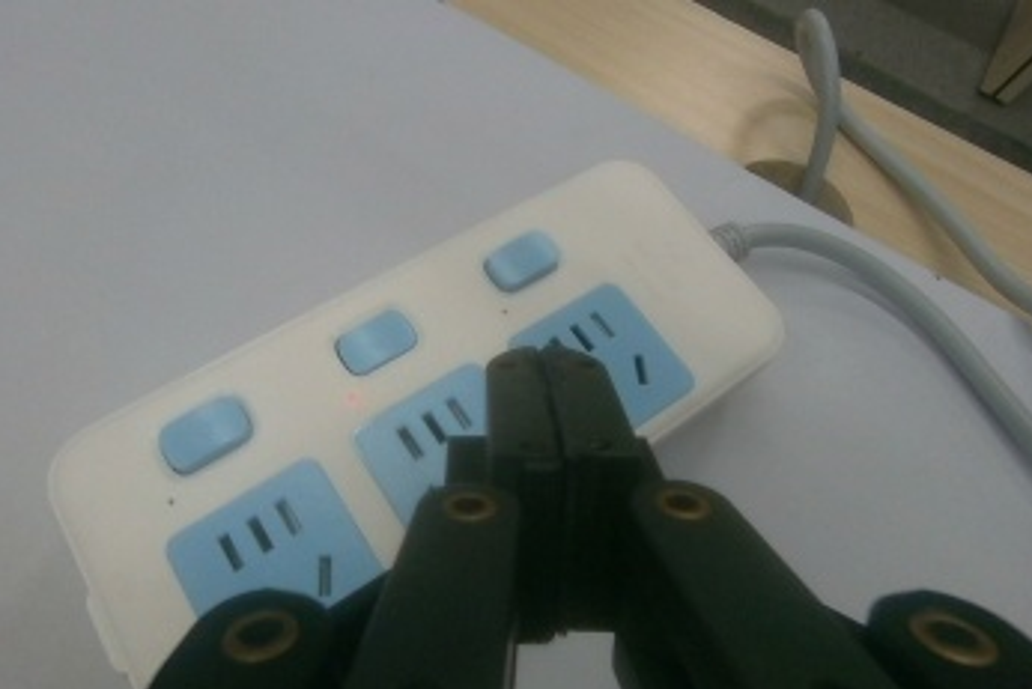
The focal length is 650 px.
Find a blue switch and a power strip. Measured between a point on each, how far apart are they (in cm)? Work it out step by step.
Blue switch: pixel (380, 338), depth ≈ 15.2 cm
Power strip: pixel (243, 484), depth ≈ 13.5 cm
Offset across the image ≈ 4.1 cm
Depth offset = 15.2 - 13.5 = 1.7 cm
Total distance = √(offset across the image² + depth offset²) = √(4.1² + 1.7²) = 4.4 cm
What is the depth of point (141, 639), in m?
0.12
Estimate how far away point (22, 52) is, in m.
0.21
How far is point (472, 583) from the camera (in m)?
0.06
